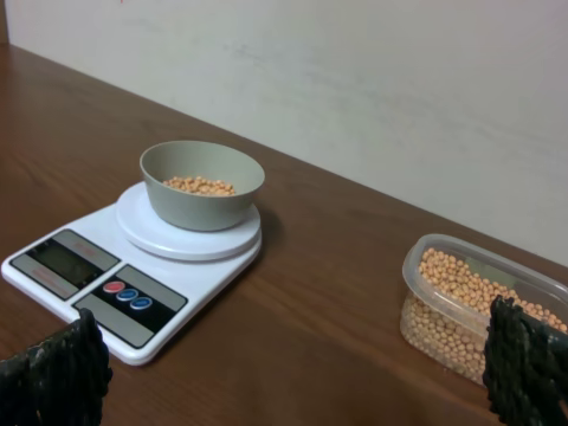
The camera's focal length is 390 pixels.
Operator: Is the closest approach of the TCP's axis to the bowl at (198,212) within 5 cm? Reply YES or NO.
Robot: NO
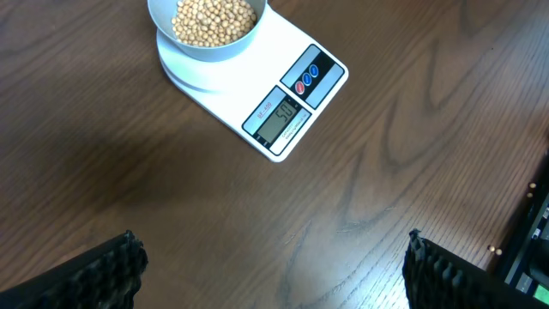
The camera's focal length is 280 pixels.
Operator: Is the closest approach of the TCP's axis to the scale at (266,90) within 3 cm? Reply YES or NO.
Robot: YES
